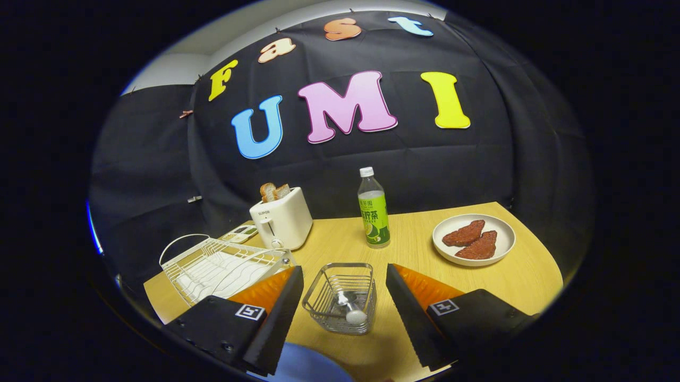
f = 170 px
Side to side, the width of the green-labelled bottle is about 6 cm.
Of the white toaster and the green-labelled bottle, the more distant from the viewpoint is the white toaster.
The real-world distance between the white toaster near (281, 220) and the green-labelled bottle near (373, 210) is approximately 23 cm.
